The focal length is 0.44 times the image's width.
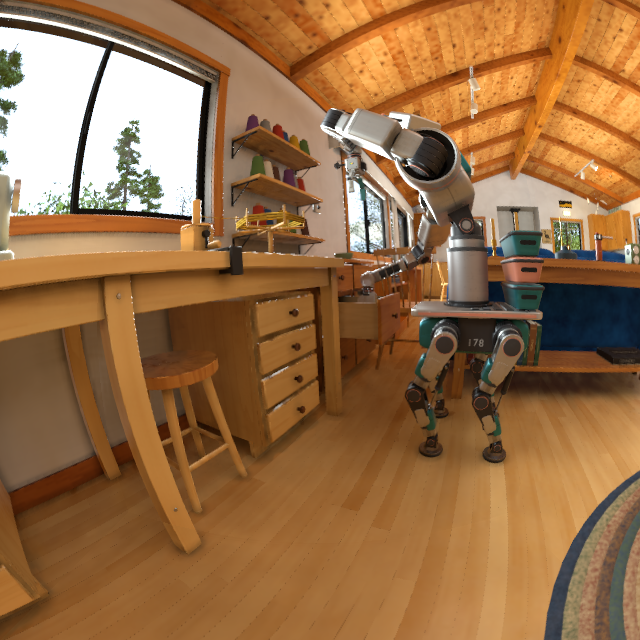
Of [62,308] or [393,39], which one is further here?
[393,39]

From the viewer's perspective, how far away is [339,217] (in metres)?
2.737

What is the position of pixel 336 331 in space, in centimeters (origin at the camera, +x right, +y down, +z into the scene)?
(7.6, 5.3, 130.1)

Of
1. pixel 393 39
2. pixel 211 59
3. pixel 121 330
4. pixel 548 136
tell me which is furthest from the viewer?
pixel 548 136

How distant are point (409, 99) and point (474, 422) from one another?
3.258 m

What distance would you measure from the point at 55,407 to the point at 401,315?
3444 millimetres

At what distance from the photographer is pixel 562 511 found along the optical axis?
1.596 feet

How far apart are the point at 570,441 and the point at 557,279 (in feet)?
2.553

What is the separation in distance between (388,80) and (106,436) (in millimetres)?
3612

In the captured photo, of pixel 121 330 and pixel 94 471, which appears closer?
pixel 121 330

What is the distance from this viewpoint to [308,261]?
1000 millimetres

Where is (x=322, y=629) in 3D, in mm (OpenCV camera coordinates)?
(5, 640, 333)

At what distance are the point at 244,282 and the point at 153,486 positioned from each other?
0.582 meters

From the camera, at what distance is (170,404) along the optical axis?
0.682 metres

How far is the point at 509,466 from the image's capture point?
0.776 metres

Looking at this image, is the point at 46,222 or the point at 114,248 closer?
the point at 46,222

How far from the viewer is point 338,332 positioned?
132.1 cm

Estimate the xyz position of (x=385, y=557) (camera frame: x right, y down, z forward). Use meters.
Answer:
(0.166, 0.601, 0.528)

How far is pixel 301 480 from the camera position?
87.8 cm

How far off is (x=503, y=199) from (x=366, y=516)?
7.703 m

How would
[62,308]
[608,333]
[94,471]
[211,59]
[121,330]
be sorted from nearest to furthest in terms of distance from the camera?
[62,308] < [121,330] < [94,471] < [211,59] < [608,333]

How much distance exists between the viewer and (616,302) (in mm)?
1132

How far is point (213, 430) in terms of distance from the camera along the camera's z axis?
1.222 metres
